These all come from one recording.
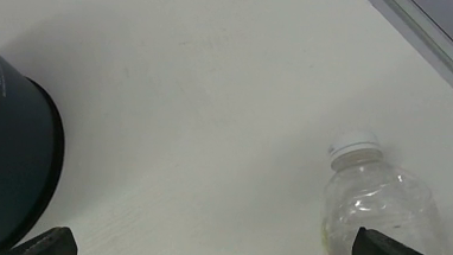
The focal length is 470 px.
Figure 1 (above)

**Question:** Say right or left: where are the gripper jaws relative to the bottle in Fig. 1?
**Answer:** left

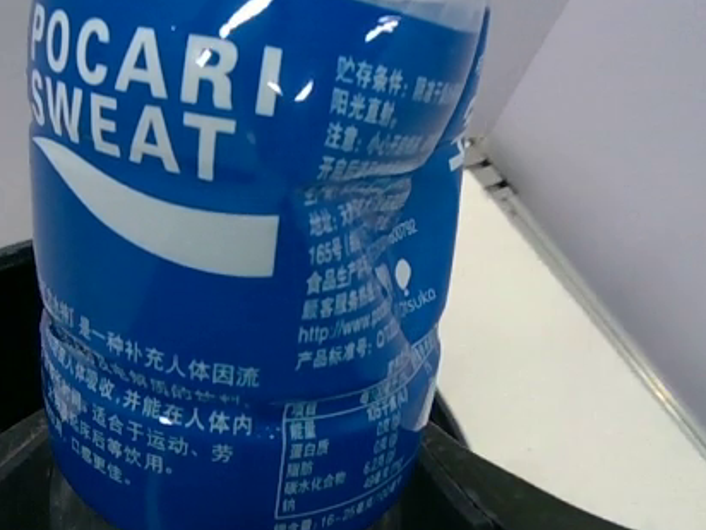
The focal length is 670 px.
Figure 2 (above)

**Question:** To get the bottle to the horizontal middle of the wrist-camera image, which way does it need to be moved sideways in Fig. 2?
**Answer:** right

